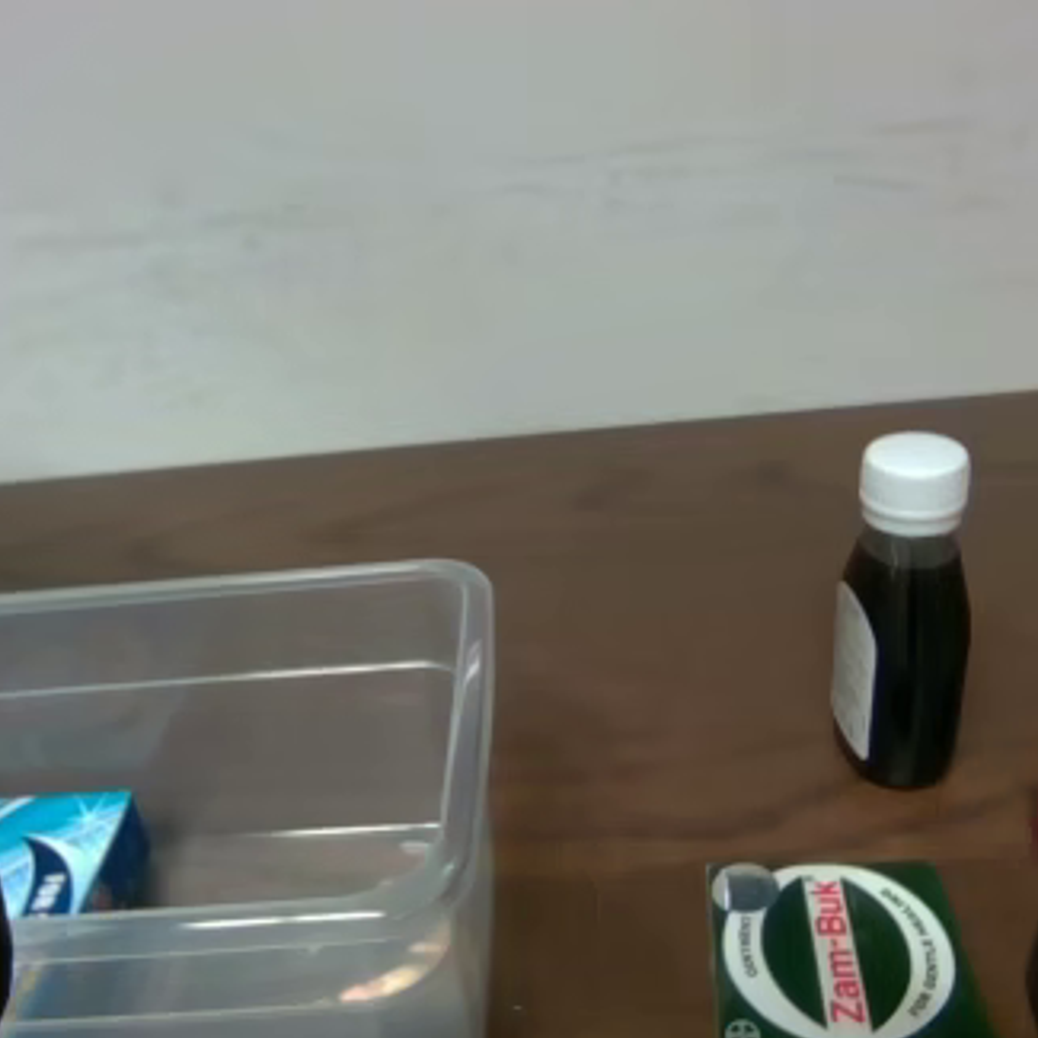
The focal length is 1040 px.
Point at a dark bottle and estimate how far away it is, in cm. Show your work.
Position in the image: (899, 633)
Edge pixels: (837, 606), (964, 614)
Span in the image = sqrt((964 - 837)^2 + (614 - 606)^2) = 127 px
Real span: about 3.7 cm
Distance from the camera = focal length * real span / span in the image = 1040 * 3.7 / 127 = 30.3 cm
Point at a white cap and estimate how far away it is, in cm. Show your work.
Position in the image: (915, 464)
Edge pixels: (860, 483), (966, 483)
Span in the image = 966 - 860 = 106 px
Real span: about 2.8 cm
Distance from the camera = focal length * real span / span in the image = 1040 * 2.8 / 106 = 27.5 cm
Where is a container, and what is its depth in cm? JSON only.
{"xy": [247, 1017], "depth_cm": 20.4}
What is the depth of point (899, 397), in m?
0.59
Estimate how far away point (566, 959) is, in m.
0.30
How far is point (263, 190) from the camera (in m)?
0.54
